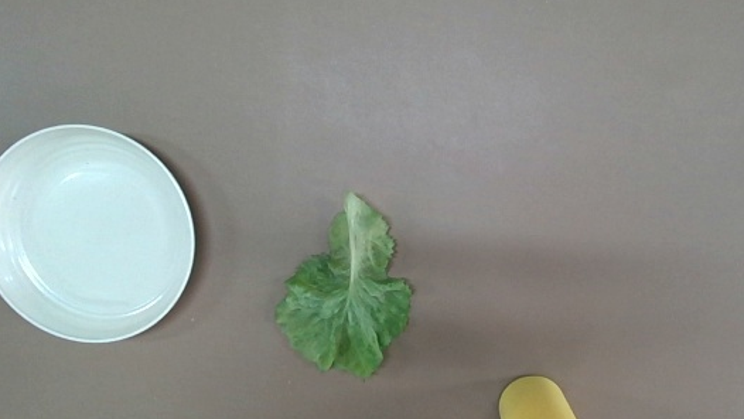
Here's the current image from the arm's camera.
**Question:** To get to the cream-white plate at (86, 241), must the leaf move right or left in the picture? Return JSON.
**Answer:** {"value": "left"}

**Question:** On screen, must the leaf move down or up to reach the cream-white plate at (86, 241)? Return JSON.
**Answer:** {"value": "up"}

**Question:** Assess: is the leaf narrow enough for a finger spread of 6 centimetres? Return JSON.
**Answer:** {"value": false}

